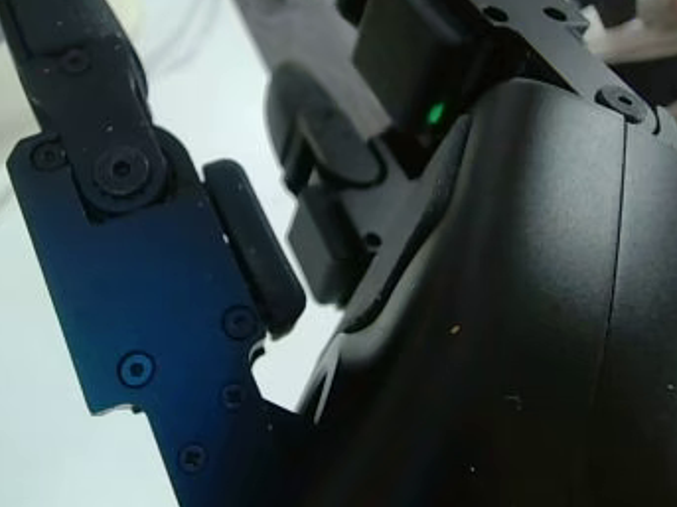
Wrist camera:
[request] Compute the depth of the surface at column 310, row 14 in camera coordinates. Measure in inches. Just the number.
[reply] 93.3
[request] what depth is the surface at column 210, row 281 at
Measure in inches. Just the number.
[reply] 3.0
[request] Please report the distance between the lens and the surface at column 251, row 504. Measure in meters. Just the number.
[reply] 0.069
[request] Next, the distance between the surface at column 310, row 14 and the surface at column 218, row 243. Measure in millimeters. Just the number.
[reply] 2493
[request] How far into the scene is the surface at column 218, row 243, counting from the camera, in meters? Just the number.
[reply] 0.077
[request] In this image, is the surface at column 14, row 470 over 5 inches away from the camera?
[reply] yep
